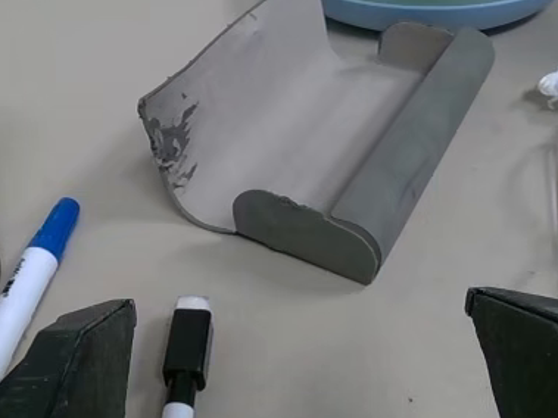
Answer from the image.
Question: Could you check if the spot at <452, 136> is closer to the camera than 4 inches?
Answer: no

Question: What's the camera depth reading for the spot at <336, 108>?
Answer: 10.5 inches

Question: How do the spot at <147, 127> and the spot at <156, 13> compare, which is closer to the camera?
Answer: the spot at <147, 127>

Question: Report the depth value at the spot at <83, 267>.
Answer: 8.1 inches

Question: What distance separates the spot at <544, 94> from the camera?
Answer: 10.7 inches

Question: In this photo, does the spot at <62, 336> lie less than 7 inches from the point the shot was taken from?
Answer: yes

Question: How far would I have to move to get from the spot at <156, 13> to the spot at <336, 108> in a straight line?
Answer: 5.7 inches

